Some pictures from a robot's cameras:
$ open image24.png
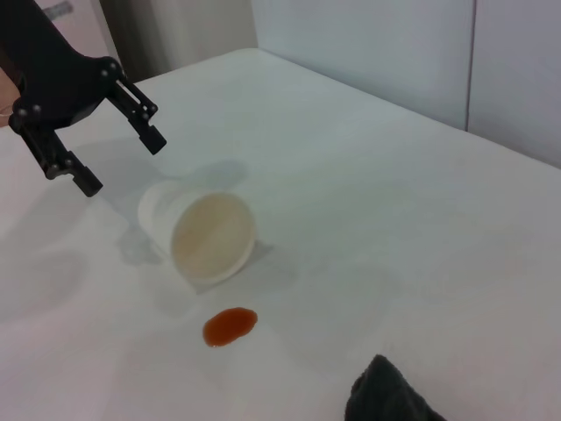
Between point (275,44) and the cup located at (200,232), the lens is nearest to the cup located at (200,232).
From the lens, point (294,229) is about 456 millimeters away.
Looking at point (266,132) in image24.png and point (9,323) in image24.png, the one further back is point (266,132) in image24.png.
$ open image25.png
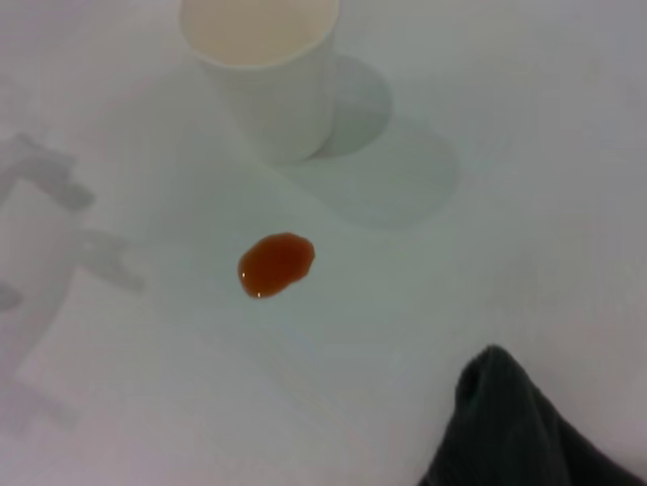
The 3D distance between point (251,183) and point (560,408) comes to 187 millimeters.
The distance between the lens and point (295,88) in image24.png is 708 millimeters.
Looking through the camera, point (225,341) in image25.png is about 292 millimeters away.
